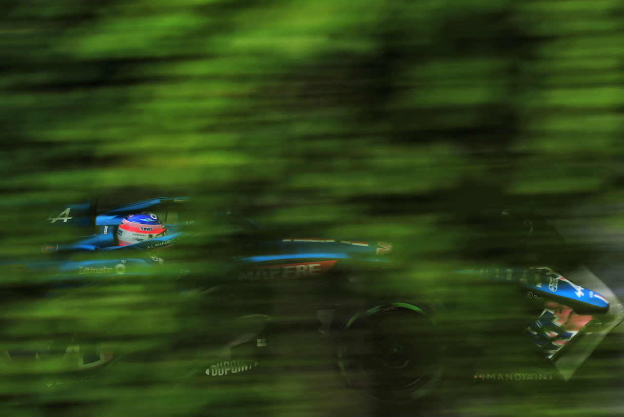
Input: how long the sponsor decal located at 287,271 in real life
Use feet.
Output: About 2.1 ft.
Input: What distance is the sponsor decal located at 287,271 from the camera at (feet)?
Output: About 16.3 ft.
